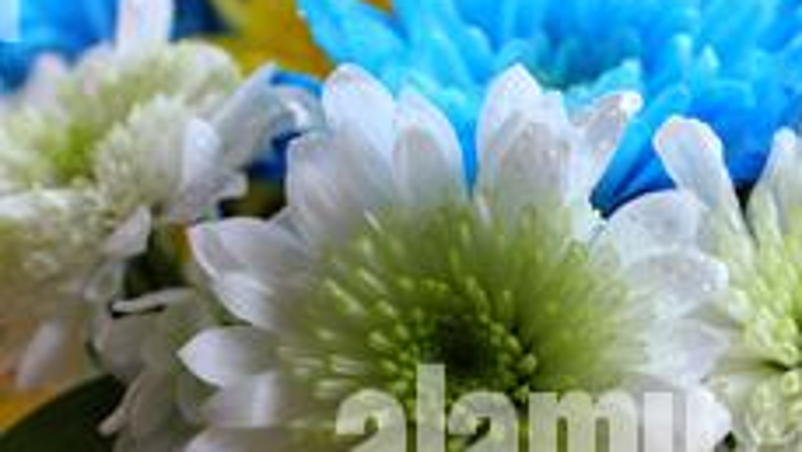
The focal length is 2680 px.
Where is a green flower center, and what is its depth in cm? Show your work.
Position in the image: (467, 334)
Endpoints: (309, 394), (635, 292)
Size in the image = √((635 - 309)² + (394 - 292)²) = 342 px
Real size ≈ 4.0 cm
Distance from the camera = focal length · real size / size in the image = 2680 · 4.0 / 342 = 31.3 cm
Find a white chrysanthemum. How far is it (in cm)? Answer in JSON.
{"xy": [471, 317], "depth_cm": 31.8}
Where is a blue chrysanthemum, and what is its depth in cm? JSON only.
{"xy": [600, 33], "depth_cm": 35.3}
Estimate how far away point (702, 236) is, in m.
0.32
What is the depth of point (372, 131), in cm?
31.8
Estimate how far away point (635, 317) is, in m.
0.31
